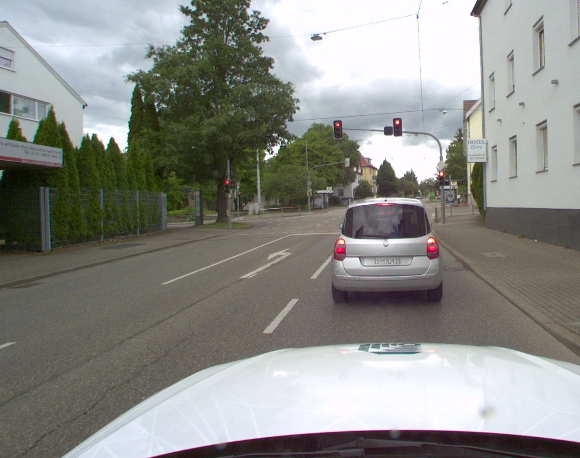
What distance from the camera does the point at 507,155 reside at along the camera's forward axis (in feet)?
40.6

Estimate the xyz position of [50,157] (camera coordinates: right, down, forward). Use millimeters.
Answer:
(-7344, -2357, 14400)

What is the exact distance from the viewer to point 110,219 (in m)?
18.1

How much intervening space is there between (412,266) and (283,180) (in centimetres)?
4754

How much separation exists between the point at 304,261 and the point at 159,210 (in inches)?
548

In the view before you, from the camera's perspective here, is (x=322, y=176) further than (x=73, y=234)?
Yes

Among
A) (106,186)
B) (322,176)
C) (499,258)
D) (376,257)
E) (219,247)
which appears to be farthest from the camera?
(322,176)

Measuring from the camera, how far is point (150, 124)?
2806cm

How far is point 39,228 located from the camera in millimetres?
15289

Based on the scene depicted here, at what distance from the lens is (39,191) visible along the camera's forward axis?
15272 millimetres

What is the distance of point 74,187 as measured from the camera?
52.7 ft

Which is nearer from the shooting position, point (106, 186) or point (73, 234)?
point (73, 234)

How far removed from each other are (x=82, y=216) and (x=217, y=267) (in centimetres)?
874

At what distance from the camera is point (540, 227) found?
9.97m

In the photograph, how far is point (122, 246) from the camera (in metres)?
16.2

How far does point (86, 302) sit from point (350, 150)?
65.2 m

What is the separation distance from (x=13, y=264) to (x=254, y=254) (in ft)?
20.7

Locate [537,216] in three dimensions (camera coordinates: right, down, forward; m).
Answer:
(7.41, -0.32, 10.12)

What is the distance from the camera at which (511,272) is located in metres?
6.67

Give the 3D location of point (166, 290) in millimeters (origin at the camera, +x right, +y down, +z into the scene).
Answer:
(-2084, 1071, 7773)

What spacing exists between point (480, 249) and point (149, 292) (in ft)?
25.4

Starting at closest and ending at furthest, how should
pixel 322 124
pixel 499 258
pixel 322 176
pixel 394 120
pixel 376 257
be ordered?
pixel 376 257 → pixel 499 258 → pixel 394 120 → pixel 322 176 → pixel 322 124

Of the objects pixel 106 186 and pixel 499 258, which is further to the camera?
pixel 106 186
